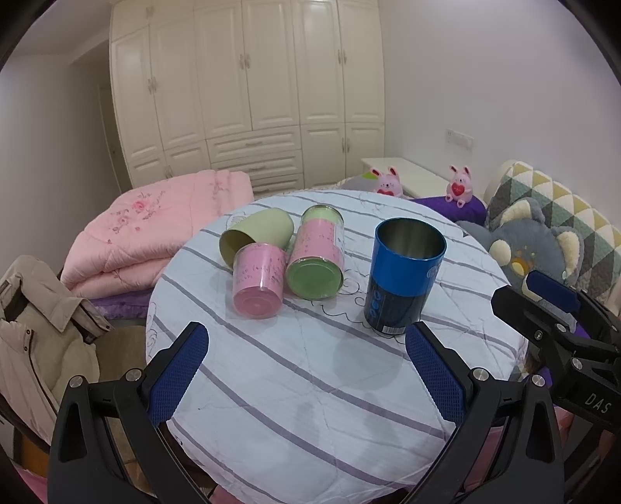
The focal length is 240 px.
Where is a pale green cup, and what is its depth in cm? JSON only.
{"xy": [270, 225], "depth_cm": 32.7}
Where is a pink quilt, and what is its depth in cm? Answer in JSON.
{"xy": [124, 251], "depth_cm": 72.0}
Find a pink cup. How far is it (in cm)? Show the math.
Position in the image: (259, 264)
Endpoints: (255, 318), (261, 243)
Apparent size = sqrt((261 - 255)^2 + (318 - 243)^2) = 75 px
True size: about 8.9 cm
Distance from the camera = focal length * true size / apparent size = 240 * 8.9 / 75 = 28.5 cm
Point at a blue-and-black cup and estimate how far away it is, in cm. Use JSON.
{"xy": [408, 249], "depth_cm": 22.8}
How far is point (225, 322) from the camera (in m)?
0.265
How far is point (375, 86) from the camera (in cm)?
166.9
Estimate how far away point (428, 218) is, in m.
0.434
